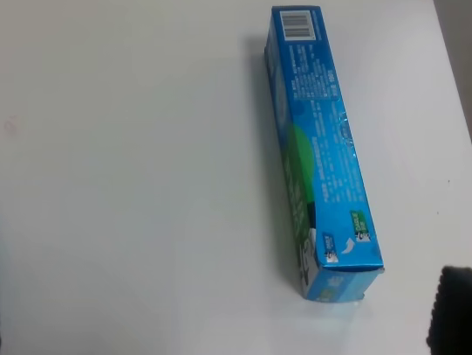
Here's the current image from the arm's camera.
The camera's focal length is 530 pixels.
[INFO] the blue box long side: 9.6 inches
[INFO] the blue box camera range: 14.8 inches
